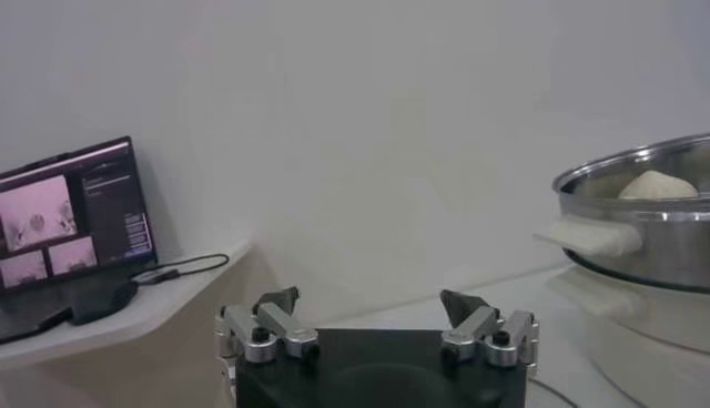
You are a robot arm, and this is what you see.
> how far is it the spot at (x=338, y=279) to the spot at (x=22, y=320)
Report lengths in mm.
approx 477 millimetres
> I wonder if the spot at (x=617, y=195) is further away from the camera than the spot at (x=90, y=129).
no
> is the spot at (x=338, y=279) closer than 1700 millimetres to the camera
yes
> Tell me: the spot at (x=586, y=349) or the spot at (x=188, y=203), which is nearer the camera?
Pretty sure it's the spot at (x=586, y=349).
